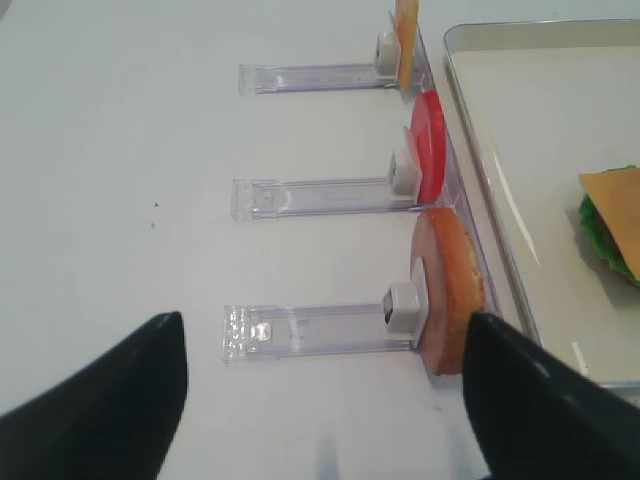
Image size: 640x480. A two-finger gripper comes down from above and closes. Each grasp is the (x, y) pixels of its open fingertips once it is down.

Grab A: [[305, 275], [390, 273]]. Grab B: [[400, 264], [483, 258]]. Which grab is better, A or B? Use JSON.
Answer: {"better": "B", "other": "misses"}

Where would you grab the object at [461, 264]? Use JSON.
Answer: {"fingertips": [[385, 268], [504, 273]]}

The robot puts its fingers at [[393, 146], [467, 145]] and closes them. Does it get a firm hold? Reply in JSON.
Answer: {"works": true}

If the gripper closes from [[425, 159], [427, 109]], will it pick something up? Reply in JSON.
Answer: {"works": false, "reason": "slips"}

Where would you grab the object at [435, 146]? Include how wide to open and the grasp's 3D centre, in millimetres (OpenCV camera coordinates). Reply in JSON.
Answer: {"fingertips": [[391, 136], [460, 130]], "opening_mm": 51, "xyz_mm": [76, -62, 356]}

